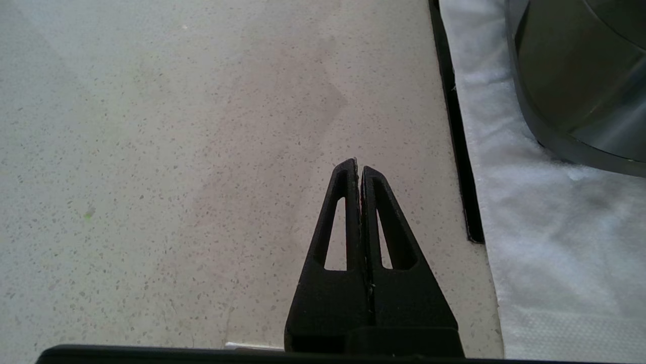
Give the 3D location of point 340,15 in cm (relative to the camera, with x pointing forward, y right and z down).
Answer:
(48.7, 2.5, -25.4)

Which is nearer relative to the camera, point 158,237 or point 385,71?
point 158,237

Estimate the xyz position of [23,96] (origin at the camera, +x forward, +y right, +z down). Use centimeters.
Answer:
(38.3, -35.4, -10.5)

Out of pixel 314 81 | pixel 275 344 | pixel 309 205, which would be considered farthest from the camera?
pixel 314 81

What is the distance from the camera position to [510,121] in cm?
36.9

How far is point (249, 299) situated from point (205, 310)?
0.037 meters

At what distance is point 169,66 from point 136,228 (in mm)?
222

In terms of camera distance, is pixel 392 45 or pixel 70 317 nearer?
pixel 70 317

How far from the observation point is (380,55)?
44.0cm

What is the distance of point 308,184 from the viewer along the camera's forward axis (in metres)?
0.331

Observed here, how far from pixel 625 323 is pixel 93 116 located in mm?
549

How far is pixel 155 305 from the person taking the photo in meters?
0.269

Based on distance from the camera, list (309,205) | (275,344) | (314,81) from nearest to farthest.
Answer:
1. (275,344)
2. (309,205)
3. (314,81)

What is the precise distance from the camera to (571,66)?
259mm

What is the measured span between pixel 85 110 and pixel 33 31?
18.8 cm

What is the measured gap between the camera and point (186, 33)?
45.0 cm

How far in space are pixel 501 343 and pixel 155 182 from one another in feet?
1.125

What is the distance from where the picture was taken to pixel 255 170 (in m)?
0.337

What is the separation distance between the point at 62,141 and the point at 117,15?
22.7 centimetres

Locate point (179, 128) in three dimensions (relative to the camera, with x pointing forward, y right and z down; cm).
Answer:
(36.2, -16.0, -6.4)

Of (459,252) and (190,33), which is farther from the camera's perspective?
(190,33)

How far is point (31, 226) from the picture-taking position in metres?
0.302

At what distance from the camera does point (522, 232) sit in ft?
0.999
